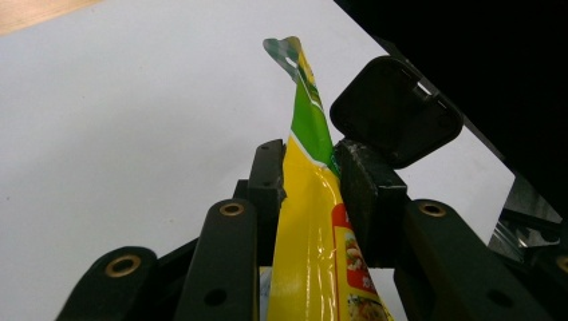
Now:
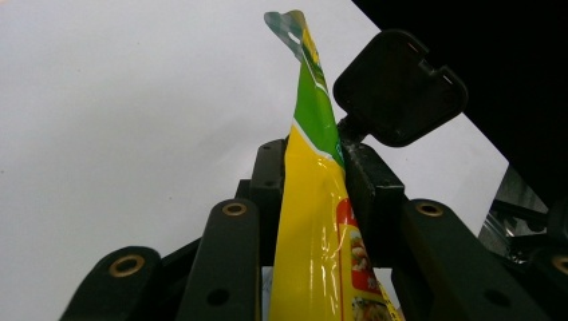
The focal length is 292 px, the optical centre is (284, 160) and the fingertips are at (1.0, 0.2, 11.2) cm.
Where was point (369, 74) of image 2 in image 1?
[364, 98]
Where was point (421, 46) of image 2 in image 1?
[414, 72]
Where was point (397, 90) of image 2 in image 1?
[392, 114]
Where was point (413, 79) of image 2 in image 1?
[408, 102]
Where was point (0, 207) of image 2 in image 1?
[0, 227]
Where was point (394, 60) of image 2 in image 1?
[388, 86]
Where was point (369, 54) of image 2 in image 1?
[363, 80]
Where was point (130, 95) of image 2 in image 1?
[132, 117]
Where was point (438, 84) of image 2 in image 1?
[433, 109]
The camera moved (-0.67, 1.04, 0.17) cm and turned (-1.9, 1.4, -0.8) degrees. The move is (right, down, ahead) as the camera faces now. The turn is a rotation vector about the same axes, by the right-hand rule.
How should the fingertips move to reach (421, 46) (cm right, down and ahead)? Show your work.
In image 1: (414, 72)
Lens distortion: small
Without the rotation = (414, 72) rotated by (1.9, -1.4, 0.8) degrees = (408, 64)
Parallax in y = 64 - 46 = 18 px
Pixels from centre = 64 - 160 = -96 px
Depth = (focal length × move down - pixels from centre × move ahead) / parallax = (292 × 1.04 - (-96) × 0.17) / 18 = (303.68 - (-16.32)) / 18 = 320 / 18 = 17.8 cm
Right of the camera ≈ 8.5 cm
Down from the camera ≈ -7.1 cm
Offset = (right, down, depth) - fingertips = (8.5, -7.1, 17.8) - (1.0, 0.2, 11.2) = (7.5, -7.3, 6.6) cm
Would the fingertips close on that exact spot? no
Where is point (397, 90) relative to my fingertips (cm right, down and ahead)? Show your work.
In image 1: (392, 114)
Lens distortion: small
Without the rotation = (392, 114) rotated by (1.9, -1.4, 0.8) degrees = (385, 106)
Parallax in y = 106 - 90 = 16 px
Pixels from centre = 106 - 160 = -54 px
Depth = (focal length × move down - pixels from centre × move ahead) / parallax = (292 × 1.04 - (-54) × 0.17) / 16 = (303.68 - (-9.18)) / 16 = 312.86 / 16 = 19.6 cm
Right of the camera = (x - centre x) × depth / focal length = (397 - 284) × 19.6 / 292 = 7.6 cm
Down from the camera = (y - centre y) × depth / focal length = (90 - 160) × 19.6 / 292 = -4.7 cm
Offset = (right, down, depth) - fingertips = (7.6, -4.7, 19.6) - (1.0, 0.2, 11.2) = (6.6, -4.9, 8.4) cm
Would the fingertips close on that exact spot? no
